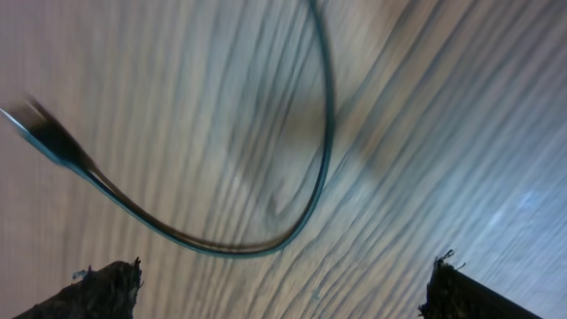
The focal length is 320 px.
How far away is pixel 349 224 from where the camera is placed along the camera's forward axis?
15.9 centimetres

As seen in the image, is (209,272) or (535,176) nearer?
(535,176)

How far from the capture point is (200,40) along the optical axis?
14.2 cm

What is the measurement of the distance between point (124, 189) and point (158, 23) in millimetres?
93

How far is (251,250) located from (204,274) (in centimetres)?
3.8

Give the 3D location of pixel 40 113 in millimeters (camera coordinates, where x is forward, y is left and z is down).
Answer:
(173, 134, -25)

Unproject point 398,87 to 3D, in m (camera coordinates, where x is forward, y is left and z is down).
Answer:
(0.132, -0.048, -0.030)

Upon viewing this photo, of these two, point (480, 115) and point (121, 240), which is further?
point (121, 240)

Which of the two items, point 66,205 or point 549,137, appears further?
point 66,205

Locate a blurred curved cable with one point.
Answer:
(270, 244)

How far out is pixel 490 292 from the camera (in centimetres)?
7.2

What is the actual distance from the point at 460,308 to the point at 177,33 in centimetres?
14.7

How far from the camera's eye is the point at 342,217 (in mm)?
158

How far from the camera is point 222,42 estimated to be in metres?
0.141

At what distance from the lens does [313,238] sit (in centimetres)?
16.6

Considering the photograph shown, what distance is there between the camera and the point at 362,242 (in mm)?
161

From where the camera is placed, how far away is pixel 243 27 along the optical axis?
137 millimetres

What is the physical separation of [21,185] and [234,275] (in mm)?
144
